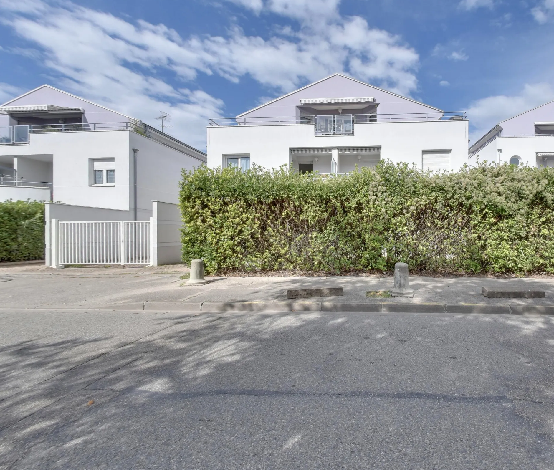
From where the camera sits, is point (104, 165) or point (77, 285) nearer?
point (77, 285)

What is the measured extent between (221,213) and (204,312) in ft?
14.5

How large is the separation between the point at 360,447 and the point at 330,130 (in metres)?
18.3

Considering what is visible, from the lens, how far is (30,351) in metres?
4.45

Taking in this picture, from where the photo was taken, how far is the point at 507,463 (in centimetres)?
219

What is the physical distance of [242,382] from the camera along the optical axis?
3439 mm

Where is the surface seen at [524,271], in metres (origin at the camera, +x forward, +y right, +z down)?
(9.63, 6.74, 0.98)

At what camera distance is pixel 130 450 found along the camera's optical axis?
2383 millimetres

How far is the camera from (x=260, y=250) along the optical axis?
10.6 metres

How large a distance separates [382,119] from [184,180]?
15151 millimetres

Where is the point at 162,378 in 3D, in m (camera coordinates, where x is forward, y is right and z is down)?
(3.57, -1.16, 1.45)

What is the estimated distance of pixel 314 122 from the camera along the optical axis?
64.0 feet

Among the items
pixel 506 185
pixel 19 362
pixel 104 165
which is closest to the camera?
pixel 19 362

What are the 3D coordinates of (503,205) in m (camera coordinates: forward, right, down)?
(9.49, 6.08, -0.80)

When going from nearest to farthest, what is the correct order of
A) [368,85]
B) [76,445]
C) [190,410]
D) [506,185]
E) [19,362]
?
[76,445] → [190,410] → [19,362] → [506,185] → [368,85]

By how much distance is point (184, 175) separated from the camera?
1083cm

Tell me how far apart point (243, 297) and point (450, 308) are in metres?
3.95

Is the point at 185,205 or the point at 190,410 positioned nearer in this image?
the point at 190,410

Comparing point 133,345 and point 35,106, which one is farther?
point 35,106

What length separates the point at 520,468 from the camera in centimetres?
215

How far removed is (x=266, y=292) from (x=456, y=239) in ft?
19.0

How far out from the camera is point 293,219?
34.5 feet

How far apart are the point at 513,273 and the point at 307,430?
9536 millimetres
